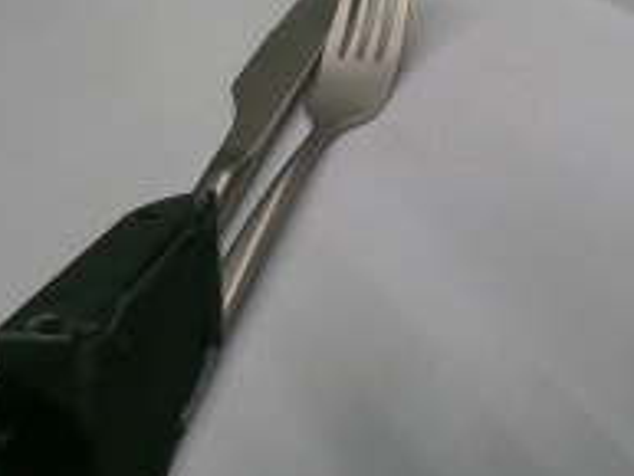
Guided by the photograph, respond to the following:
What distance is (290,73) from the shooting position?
0.661 ft

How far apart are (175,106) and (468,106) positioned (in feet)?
0.28

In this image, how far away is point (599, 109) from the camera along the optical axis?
17.2 cm

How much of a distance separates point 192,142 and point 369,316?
0.255ft

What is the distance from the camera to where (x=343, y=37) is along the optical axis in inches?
8.09

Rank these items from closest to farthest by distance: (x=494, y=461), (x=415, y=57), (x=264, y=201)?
(x=494, y=461) < (x=264, y=201) < (x=415, y=57)

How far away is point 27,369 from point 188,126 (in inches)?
5.71

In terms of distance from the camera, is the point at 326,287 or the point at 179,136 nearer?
the point at 326,287

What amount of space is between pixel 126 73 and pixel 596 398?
0.17 meters

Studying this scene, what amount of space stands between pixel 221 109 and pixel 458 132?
69 mm

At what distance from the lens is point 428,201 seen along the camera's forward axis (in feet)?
0.55

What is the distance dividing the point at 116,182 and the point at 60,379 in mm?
137

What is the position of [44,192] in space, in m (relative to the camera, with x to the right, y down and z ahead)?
(-0.072, -0.013, 0.202)

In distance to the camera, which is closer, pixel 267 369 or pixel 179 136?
pixel 267 369

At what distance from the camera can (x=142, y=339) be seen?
76mm

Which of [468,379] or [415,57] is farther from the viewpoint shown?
[415,57]

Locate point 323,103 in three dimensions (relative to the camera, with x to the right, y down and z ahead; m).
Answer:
(0.002, -0.037, 0.193)

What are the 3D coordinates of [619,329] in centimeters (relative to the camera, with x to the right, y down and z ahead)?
(6.0, 1.8, 13.6)

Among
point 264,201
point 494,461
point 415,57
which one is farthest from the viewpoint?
point 415,57

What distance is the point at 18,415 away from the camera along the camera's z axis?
6.9 cm

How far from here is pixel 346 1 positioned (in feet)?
0.70

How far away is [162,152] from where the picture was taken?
0.659 feet

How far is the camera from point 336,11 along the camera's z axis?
8.34 inches
